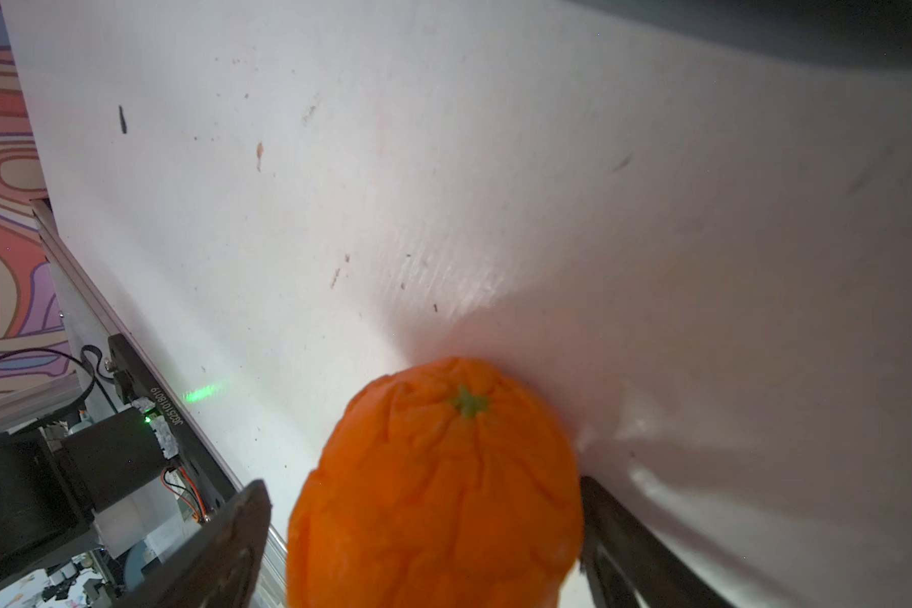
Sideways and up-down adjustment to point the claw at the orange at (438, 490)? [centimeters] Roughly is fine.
right: 0 centimeters; up: 3 centimeters
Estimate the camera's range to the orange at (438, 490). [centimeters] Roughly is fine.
6 centimeters
